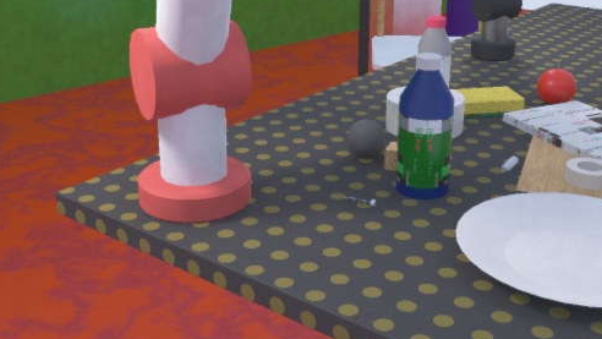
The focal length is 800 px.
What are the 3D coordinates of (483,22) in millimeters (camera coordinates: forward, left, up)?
(1522, -352, 282)

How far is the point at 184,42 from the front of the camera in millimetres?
822

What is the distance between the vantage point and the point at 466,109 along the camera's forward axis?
1208mm

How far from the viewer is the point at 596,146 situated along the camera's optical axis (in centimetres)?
107.3

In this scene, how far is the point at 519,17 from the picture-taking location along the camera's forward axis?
6.178 feet

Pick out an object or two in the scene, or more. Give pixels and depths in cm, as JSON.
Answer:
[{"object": "bottle", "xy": [425, 132], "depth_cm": 91.7}, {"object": "sponge", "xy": [490, 102], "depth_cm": 121.0}, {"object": "plate", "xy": [581, 250], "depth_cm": 82.7}]

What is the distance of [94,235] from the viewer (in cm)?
251.7

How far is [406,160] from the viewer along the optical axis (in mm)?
941

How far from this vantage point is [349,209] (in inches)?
36.44

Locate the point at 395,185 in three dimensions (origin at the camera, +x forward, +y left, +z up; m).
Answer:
(0.979, -0.116, -0.019)

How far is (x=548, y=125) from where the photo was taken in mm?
1150
